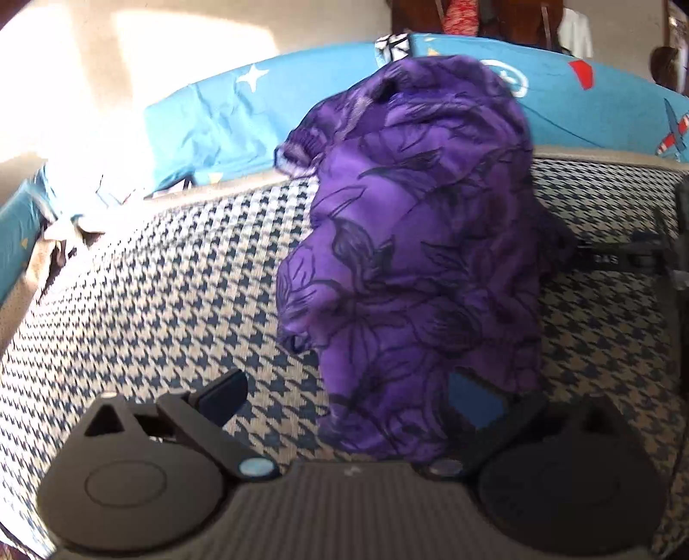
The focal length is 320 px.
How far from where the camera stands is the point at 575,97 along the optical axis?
35.3 centimetres

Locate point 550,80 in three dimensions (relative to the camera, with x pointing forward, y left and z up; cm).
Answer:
(34.5, -31.3, 34.0)

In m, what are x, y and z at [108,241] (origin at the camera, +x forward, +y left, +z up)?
(0.401, 0.390, 0.089)

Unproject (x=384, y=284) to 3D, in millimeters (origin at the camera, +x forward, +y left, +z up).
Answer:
(207, -21, 8)

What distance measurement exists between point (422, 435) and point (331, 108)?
0.282m

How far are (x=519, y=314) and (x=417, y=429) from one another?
95mm

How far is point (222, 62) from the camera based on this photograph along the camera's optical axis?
751 millimetres

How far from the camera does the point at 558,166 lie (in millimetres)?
372

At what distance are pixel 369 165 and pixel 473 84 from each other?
0.106 metres

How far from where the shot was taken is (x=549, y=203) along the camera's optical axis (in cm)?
32.0

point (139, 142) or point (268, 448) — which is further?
point (139, 142)

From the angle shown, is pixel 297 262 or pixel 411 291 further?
pixel 297 262

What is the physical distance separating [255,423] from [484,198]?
221 mm

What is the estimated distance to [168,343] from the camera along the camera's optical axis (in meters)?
0.269

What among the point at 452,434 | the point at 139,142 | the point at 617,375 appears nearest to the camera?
the point at 452,434

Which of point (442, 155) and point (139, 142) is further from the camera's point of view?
point (139, 142)

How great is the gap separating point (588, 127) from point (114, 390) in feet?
2.458

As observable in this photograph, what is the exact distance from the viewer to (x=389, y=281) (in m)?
0.207

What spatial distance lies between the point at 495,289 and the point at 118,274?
1.383 feet

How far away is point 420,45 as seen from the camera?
1.128ft

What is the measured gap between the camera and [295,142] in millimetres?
274

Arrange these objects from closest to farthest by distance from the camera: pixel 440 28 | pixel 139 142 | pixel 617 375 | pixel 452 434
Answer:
pixel 452 434 < pixel 617 375 < pixel 139 142 < pixel 440 28

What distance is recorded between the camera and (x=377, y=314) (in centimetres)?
18.9
